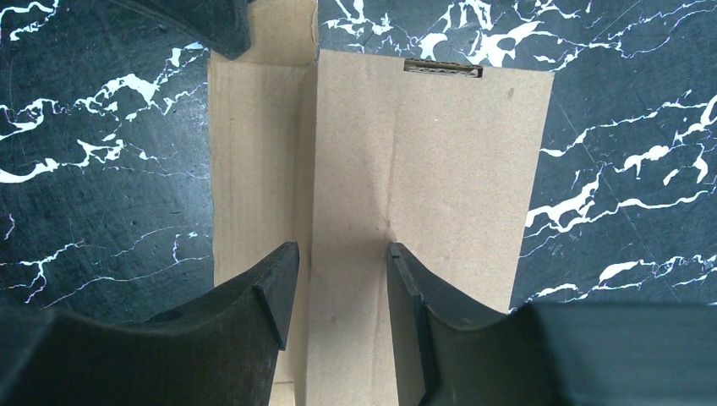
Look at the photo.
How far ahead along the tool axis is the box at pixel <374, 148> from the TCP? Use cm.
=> 2.3
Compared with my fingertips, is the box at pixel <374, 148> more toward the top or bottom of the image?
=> Top
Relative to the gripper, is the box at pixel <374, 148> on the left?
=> No
